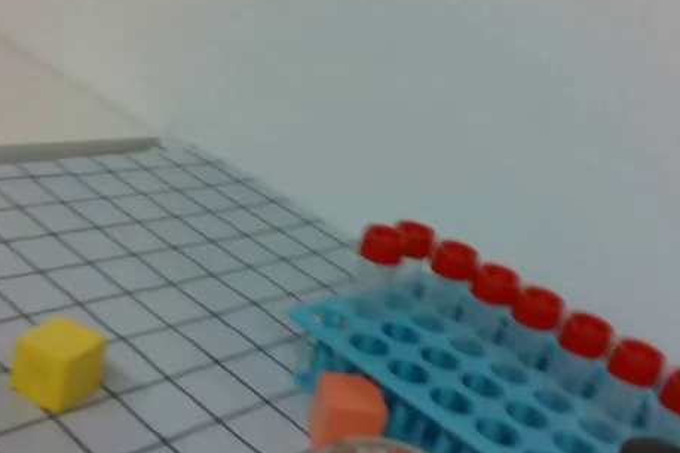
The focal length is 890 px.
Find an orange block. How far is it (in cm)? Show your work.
Location: (349, 406)
Opposite edges: (311, 414), (381, 394)
Span in pixels = sqrt((381 - 311)^2 + (414 - 394)^2) = 73 px
Actual span ≈ 3.6 cm
Depth = focal length * actual span / span in pixels = 890 * 3.6 / 73 = 43.9 cm
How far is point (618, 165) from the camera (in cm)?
54.6
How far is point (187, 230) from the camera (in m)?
0.627
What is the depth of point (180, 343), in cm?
49.4
